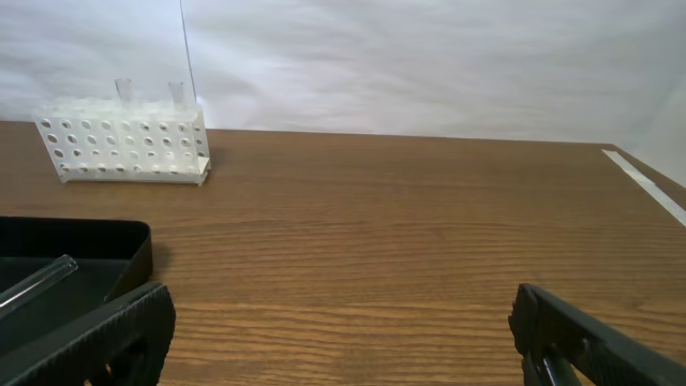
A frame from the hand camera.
How far from the tips of my gripper is the black tray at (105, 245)?
[A] 6 inches
[B] 12 inches
-> [B]
How far from the tips of my gripper is the test tube at (58, 269)?
[A] 6 inches
[B] 13 inches
-> [B]
